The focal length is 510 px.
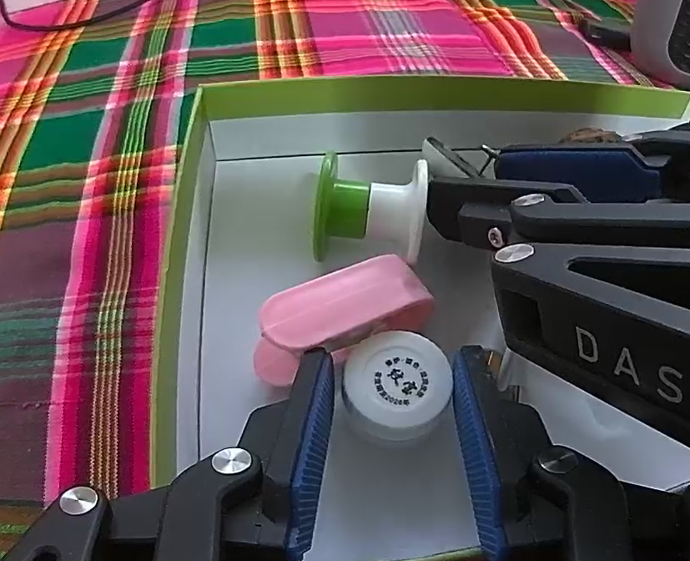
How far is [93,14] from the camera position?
0.27 metres

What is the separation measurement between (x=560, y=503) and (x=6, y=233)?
0.20 metres

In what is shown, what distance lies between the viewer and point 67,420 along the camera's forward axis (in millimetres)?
129

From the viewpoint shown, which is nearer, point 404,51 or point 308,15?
point 404,51

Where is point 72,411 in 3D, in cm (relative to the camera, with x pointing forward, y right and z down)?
(13.1, -7.9, 3.9)

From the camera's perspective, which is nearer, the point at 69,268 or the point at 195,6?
the point at 69,268

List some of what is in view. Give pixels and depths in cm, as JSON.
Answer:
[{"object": "small round white jar", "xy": [393, 386], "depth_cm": 11.6}, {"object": "pink case", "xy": [343, 311], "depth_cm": 12.4}]

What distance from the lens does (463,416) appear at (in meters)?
0.10

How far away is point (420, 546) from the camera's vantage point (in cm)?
11.3

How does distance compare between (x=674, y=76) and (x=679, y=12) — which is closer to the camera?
(x=679, y=12)

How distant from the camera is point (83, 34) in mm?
257

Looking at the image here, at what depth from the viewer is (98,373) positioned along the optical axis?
0.14 meters

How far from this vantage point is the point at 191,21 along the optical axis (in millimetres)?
260

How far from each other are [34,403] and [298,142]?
125mm

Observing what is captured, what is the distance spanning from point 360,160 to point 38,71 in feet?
0.64

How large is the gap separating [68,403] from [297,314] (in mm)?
76

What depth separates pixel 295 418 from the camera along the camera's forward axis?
0.311ft

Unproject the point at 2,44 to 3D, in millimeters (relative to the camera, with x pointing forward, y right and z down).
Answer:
(255, -229, -145)
